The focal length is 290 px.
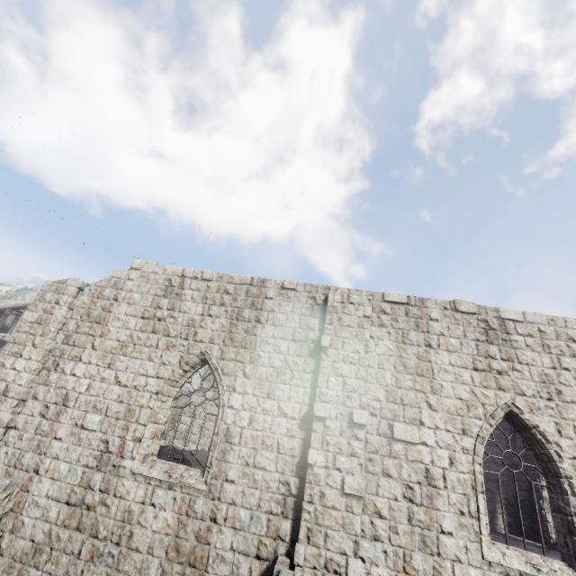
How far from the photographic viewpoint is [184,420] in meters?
16.9

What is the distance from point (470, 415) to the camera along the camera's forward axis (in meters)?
7.29

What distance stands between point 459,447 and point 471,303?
3956mm

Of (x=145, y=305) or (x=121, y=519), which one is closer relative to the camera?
(x=121, y=519)

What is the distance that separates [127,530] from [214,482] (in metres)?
2.24

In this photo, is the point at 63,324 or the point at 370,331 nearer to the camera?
the point at 370,331

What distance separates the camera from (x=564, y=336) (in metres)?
7.95

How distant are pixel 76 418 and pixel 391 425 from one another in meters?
8.65

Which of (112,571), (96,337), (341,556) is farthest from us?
(96,337)

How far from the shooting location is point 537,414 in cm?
717

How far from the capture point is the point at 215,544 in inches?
260

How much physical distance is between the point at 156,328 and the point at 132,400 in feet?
7.05

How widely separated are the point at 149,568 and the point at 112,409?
150 inches

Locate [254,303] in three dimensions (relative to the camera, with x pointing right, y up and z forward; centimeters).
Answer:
(-108, -50, 920)

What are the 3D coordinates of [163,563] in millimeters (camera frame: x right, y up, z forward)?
(-2822, -6244, 6520)

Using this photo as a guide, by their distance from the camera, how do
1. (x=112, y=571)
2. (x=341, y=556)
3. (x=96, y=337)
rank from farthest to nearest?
(x=96, y=337) → (x=112, y=571) → (x=341, y=556)

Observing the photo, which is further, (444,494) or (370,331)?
(370,331)

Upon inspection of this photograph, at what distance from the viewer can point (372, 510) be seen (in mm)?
6559

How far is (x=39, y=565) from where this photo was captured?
22.1ft

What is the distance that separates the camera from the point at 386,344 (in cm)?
825

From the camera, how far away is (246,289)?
9469mm

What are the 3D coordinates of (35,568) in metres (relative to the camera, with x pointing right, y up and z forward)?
(-5.88, -6.53, 6.70)

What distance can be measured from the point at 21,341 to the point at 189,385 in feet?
231
